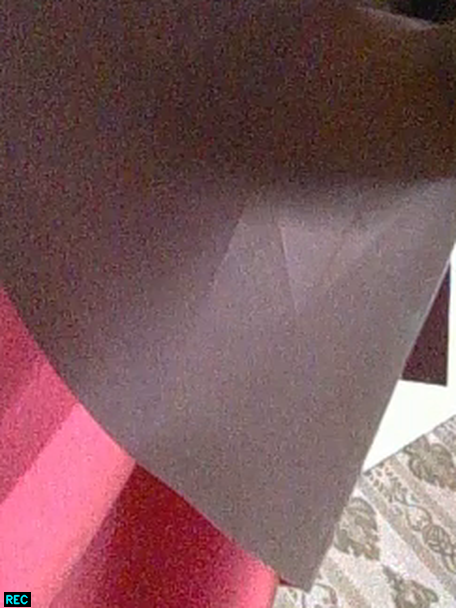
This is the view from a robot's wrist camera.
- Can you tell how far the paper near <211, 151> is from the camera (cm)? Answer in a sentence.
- That's 7.8 centimeters.
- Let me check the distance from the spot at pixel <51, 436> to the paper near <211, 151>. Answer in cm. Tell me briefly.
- Just about 3.4 centimeters.
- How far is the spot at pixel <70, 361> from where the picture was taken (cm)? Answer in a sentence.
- That's 7.9 centimeters.
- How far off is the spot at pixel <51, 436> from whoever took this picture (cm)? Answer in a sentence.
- The spot at pixel <51, 436> sits about 8.0 centimeters away.
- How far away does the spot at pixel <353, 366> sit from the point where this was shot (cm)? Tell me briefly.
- 9.7 centimeters, roughly.
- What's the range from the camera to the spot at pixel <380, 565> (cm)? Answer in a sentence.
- The camera is 55.5 centimeters from the spot at pixel <380, 565>.
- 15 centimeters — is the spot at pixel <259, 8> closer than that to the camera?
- yes
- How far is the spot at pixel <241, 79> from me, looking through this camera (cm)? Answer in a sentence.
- Its depth is about 7.8 centimeters.
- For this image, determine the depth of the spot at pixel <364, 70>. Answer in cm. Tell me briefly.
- 8.2 centimeters.
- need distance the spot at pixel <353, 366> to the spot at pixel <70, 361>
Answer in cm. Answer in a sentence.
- I get 3.7 centimeters.
